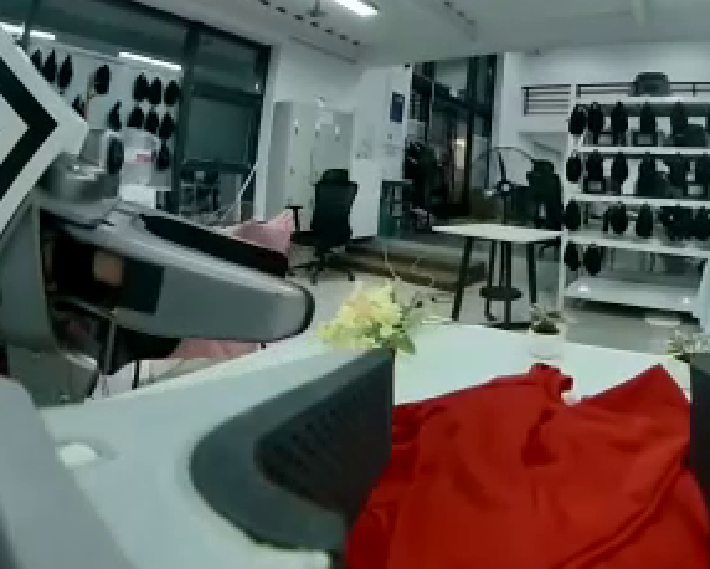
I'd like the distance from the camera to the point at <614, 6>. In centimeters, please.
about 222.5 cm
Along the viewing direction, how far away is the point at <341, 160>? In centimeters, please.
about 476.0 cm
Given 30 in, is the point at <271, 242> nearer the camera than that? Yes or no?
no
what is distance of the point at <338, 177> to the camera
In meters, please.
about 4.310 m
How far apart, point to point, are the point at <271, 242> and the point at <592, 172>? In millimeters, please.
about 2472 mm
